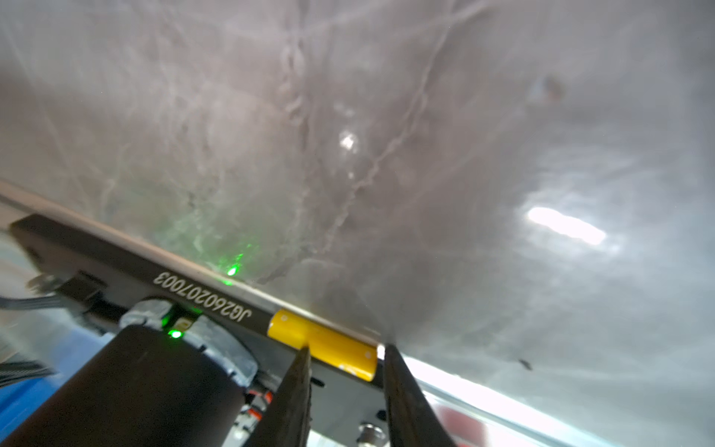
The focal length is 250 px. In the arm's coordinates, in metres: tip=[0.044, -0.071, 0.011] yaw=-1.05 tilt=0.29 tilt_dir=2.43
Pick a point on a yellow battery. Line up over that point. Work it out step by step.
Yellow battery: at (341, 351)
Going straight down, the gripper lands at: (351, 344)
Offset right in the picture ≈ -0.002 m
Offset up in the picture ≈ 0.004 m
Picture right, in the arm's axes = (cos(yaw), sin(yaw)) = (cos(-1.05), sin(-1.05)) = (0.498, -0.867)
Picture up, in the arm's axes = (-sin(yaw), cos(yaw)) = (0.867, 0.498)
Move = offset right · picture right + offset up · picture up = -0.002 · (0.498, -0.867) + 0.004 · (0.867, 0.498) = (0.002, 0.004) m
Target = tip + move = (0.044, -0.071) + (0.002, 0.004) = (0.046, -0.067) m
Distance to move = √(0.002² + 0.004²) = 0.004 m
Lined up before moving (within 0.02 m)? 0.004 < 0.02, so yes
